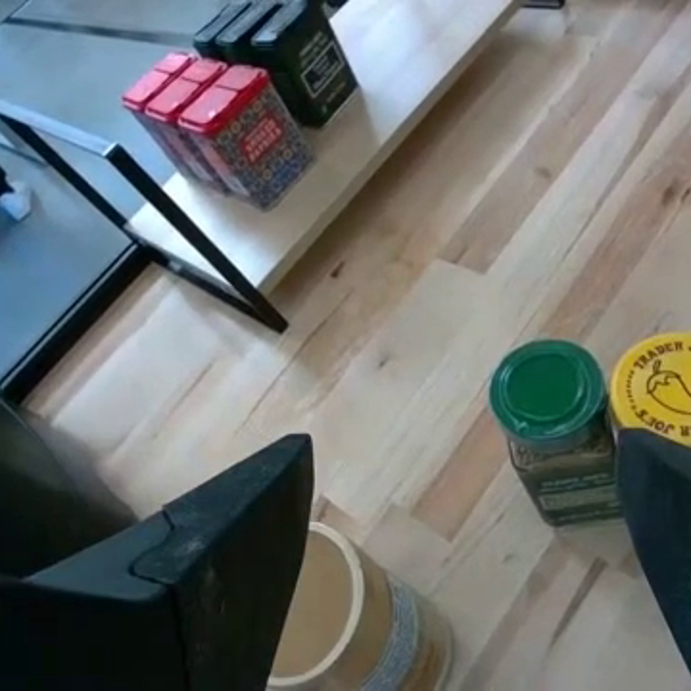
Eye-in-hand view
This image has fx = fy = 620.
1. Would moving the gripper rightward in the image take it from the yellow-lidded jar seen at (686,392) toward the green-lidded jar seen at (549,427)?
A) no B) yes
A
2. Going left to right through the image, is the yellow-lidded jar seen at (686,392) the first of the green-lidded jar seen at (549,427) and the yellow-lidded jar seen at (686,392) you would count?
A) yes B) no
B
